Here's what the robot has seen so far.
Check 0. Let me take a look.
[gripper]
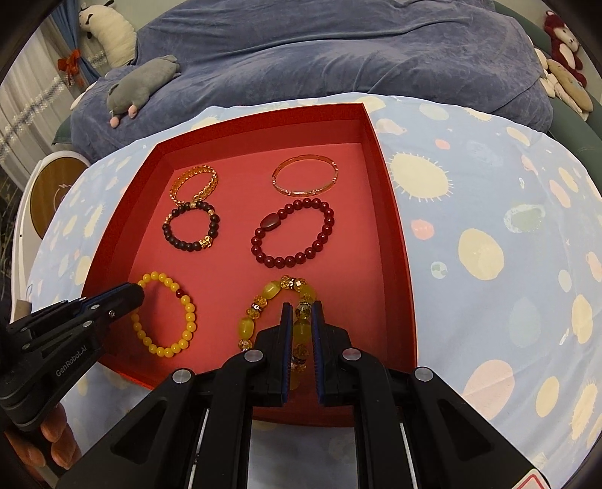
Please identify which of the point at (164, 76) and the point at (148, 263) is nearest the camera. the point at (148, 263)
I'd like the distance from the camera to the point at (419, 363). 12.0 centimetres
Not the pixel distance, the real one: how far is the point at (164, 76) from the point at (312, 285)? 122.9 centimetres
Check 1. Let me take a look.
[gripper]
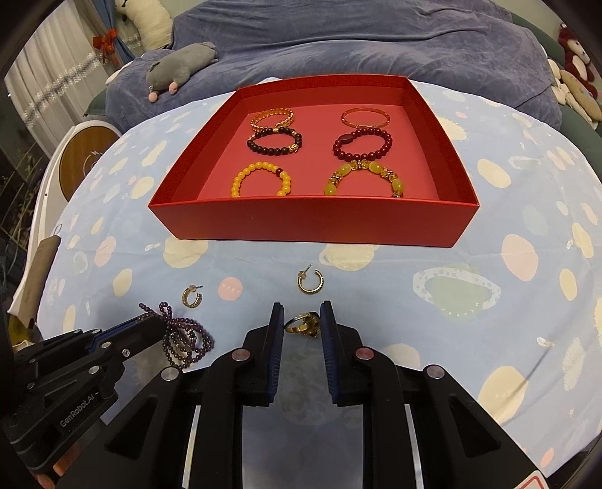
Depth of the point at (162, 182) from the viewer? 17.1 centimetres
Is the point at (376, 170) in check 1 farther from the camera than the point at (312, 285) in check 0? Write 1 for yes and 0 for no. 1
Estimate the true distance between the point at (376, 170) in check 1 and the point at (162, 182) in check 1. 19.2 centimetres
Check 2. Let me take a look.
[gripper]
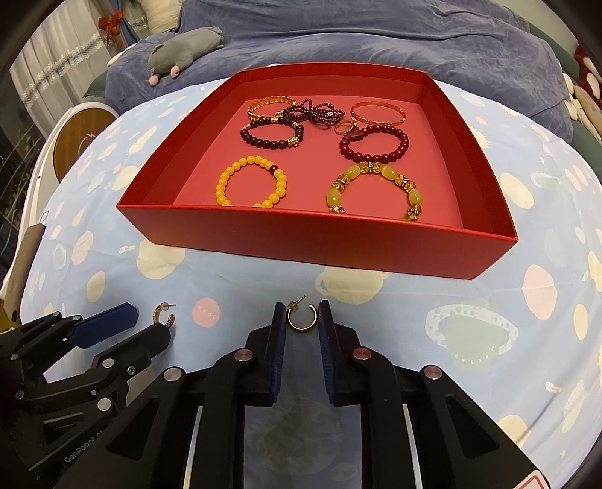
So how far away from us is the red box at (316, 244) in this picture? 11.8 centimetres
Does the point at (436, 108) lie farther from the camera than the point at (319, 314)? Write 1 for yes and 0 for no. 1
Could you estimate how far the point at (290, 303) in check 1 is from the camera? 15.4 centimetres
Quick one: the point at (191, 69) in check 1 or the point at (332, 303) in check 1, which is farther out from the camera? the point at (191, 69) in check 1
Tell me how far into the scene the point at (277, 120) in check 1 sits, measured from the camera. 28.3 centimetres
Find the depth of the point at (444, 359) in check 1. 11.6 centimetres
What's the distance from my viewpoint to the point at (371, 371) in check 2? 6.8 centimetres
